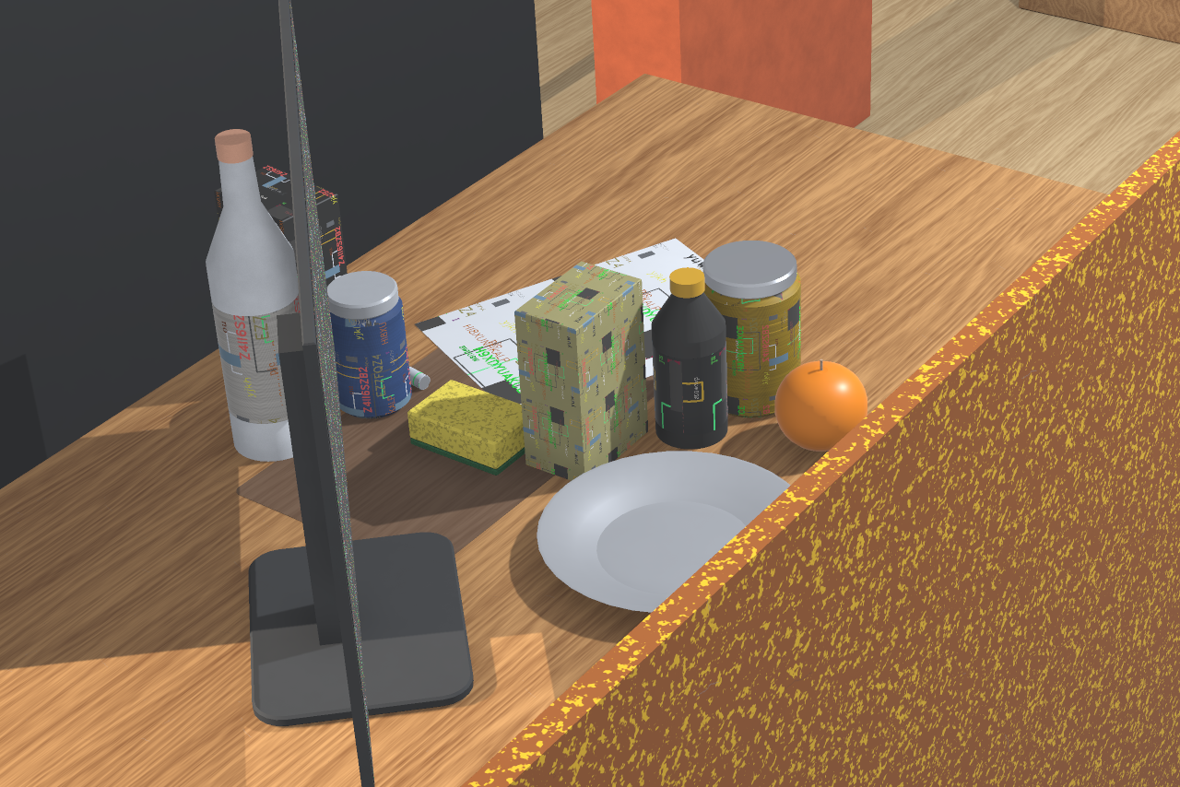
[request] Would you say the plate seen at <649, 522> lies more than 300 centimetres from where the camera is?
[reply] No
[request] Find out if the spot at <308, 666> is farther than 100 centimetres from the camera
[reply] Yes
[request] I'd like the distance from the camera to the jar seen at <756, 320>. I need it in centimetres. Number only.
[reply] 206
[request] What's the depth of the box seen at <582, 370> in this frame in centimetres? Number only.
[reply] 199
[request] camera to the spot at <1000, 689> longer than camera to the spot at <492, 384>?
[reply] No
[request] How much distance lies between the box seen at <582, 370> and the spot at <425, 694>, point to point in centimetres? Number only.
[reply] 33
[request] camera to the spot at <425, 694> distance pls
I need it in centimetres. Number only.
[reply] 180
